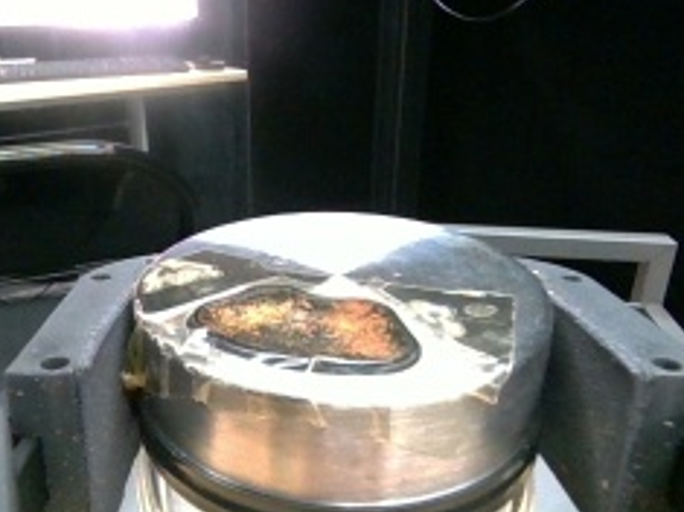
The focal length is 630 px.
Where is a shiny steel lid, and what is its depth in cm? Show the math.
Location: (339, 341)
Edges: (134, 343), (540, 377)
Size in the image = sqrt((540 - 134)**2 + (377 - 343)**2) = 407 px
Real size ~ 4.8 cm
Depth = focal length * real size / size in the image = 630 * 4.8 / 407 = 7.4 cm
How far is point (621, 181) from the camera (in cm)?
100.4
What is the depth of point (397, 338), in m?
0.073
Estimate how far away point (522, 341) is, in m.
0.073
